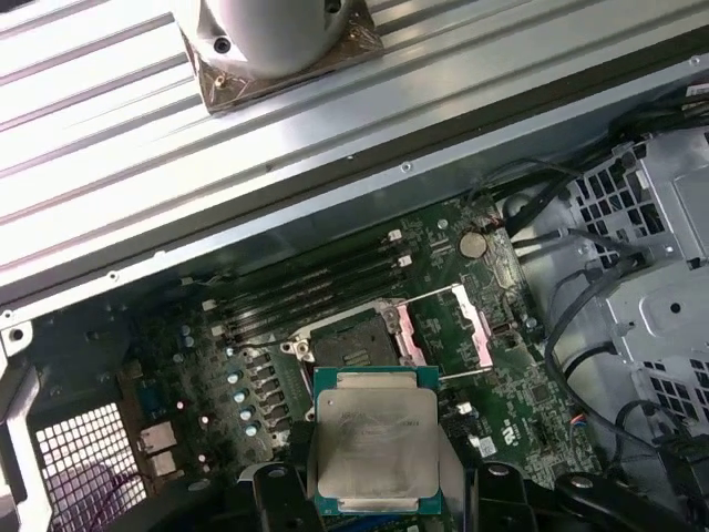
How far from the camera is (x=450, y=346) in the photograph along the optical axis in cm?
33.4

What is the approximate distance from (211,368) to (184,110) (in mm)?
220

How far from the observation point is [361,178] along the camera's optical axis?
7.63 inches

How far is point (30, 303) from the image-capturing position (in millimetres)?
192

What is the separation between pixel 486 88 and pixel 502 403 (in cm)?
25.5

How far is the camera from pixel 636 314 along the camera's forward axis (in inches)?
9.94

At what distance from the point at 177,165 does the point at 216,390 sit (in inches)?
7.48

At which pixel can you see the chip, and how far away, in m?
[376,444], 0.155 m

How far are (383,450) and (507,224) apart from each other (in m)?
0.25

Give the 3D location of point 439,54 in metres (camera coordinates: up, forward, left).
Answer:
(0.183, 0.371, -0.074)

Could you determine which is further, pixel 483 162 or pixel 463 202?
pixel 463 202

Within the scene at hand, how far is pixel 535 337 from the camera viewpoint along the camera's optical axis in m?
0.33

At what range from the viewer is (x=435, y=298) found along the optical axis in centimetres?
33.7

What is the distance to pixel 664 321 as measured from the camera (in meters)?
0.25

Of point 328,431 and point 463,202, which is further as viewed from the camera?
point 463,202

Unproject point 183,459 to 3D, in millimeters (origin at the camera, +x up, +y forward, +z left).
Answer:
(-137, 317, 122)

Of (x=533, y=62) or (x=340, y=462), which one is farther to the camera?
(x=533, y=62)

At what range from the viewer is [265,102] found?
0.38 metres
